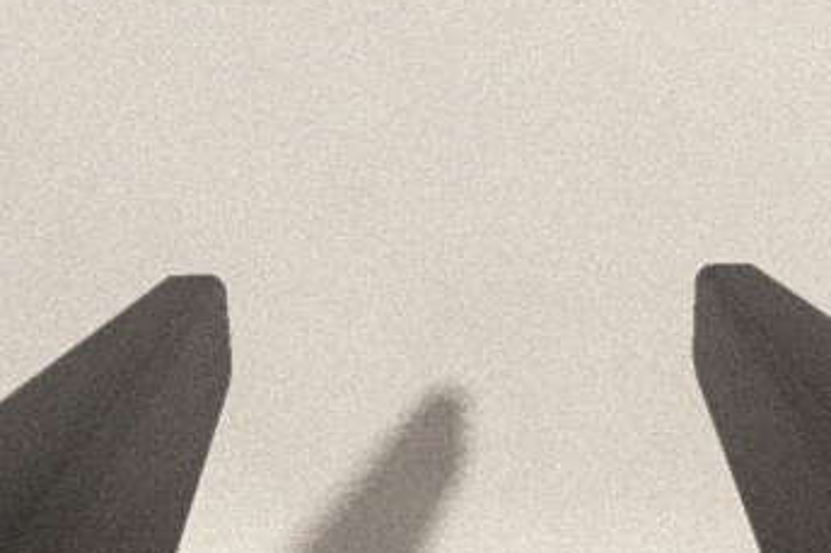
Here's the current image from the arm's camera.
How far ahead along the tool axis is the spot at pixel x=817, y=182 from the TCP, in centimetres?
=> Moving straight along its axis, the tool tip reaches the level of the spot at pixel x=817, y=182 after 5 cm.
Give the distance from the end effector fingertips to the tray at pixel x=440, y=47. Give it in centimetres.
=> The separation between the fingertips and the tray measures 6 cm.
The spot at pixel x=817, y=182 sideways from the fingers: how far, in centimetres?
=> I need to move sideways to line up with the spot at pixel x=817, y=182, and the move is 6 cm to the right.
